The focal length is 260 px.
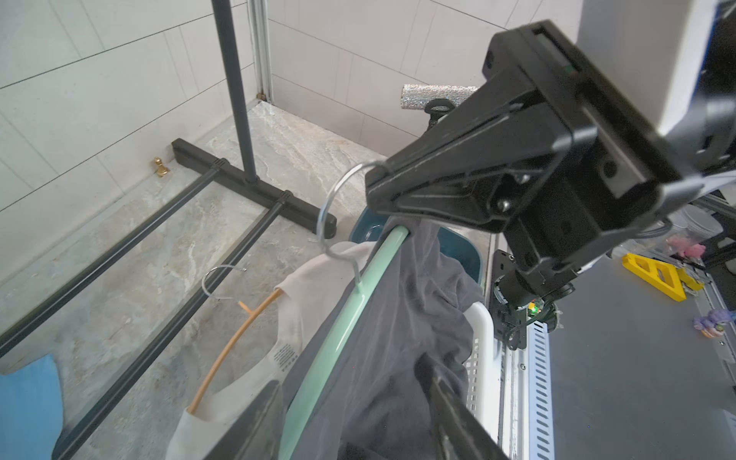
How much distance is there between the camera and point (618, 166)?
0.10m

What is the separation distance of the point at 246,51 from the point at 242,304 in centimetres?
58.9

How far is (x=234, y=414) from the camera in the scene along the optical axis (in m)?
0.26

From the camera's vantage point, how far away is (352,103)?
0.70 m

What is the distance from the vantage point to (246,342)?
0.39 m

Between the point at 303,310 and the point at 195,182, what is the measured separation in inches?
14.11

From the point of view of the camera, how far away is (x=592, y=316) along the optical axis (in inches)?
21.42

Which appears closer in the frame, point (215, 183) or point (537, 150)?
point (537, 150)

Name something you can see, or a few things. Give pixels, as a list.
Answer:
- mint hanger [350, 318]

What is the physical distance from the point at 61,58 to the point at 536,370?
863 mm

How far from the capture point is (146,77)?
0.46 metres

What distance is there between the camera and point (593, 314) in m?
0.55

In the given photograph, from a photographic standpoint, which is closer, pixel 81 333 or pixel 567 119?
pixel 567 119

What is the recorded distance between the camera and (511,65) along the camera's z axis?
0.398 feet

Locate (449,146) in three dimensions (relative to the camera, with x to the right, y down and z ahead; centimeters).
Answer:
(4.3, -4.1, 12.0)

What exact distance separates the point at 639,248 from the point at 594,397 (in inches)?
17.46

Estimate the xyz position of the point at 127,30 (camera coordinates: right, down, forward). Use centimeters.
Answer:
(-36.5, -31.4, 40.9)

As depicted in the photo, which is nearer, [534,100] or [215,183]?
[534,100]
